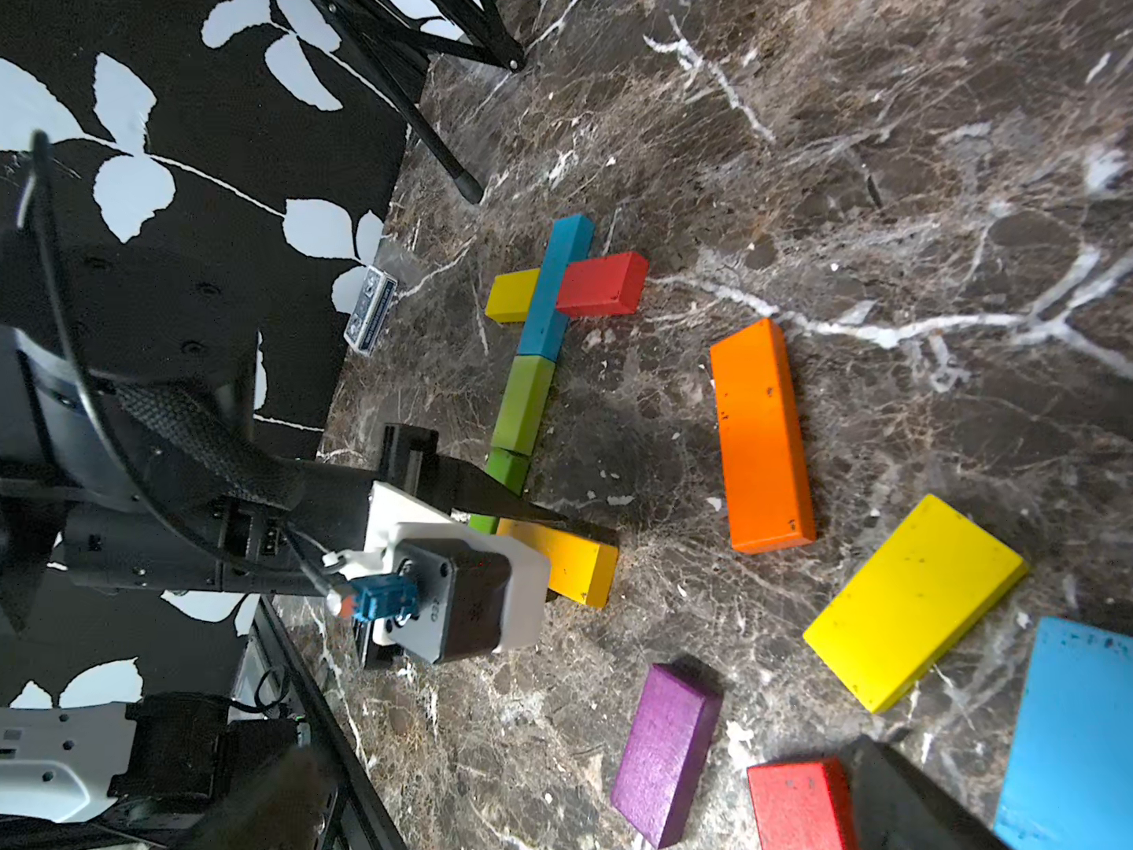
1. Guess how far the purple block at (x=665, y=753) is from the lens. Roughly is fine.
About 21 cm from the camera.
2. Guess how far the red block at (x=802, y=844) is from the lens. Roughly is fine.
About 17 cm from the camera.
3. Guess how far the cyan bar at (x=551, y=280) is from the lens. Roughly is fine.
About 35 cm from the camera.
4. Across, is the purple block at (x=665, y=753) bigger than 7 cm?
no
